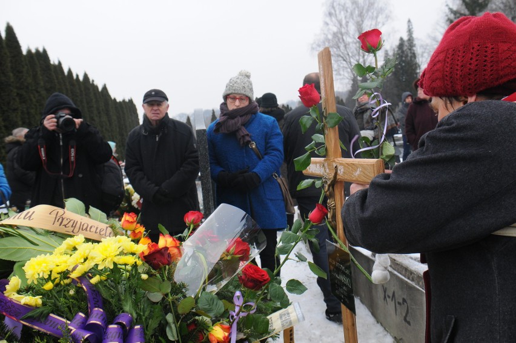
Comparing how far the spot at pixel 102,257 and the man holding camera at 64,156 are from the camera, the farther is the man holding camera at 64,156.
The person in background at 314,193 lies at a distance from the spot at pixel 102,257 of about 2.01 m.
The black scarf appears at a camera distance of 3.69 m.
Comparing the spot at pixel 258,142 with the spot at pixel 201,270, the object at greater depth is the spot at pixel 258,142.
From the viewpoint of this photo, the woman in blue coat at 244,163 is 3.70 m away.
